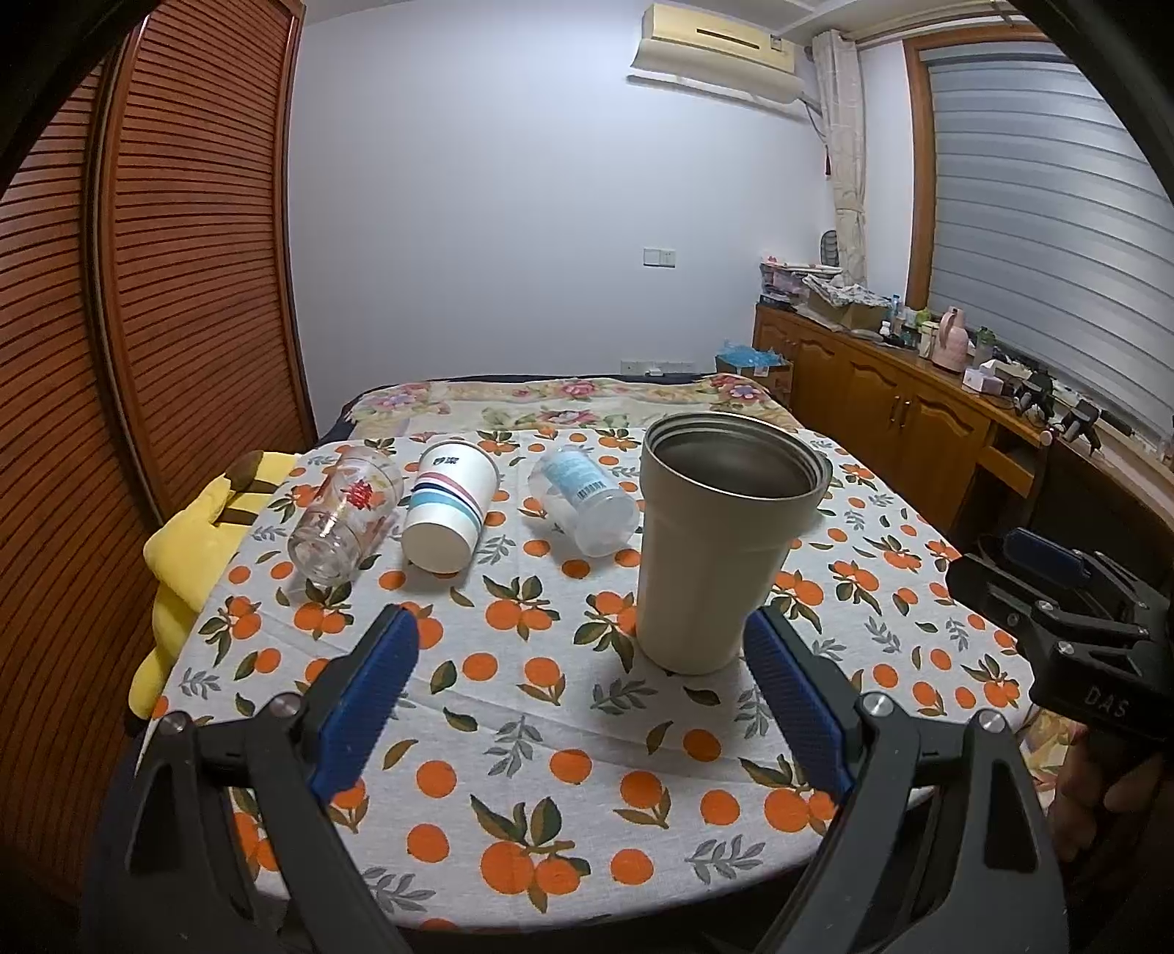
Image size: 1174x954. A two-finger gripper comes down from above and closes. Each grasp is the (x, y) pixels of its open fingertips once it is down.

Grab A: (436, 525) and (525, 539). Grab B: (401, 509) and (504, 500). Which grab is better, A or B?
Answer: B

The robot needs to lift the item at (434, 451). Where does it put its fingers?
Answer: [[402, 505], [500, 506]]

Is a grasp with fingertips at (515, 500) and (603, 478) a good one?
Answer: Yes

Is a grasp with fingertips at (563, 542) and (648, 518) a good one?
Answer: Yes

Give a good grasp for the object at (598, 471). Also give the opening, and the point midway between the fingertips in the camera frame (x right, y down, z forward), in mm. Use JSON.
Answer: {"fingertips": [[550, 539], [649, 515]], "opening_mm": 81, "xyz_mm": [14, 29, 332]}

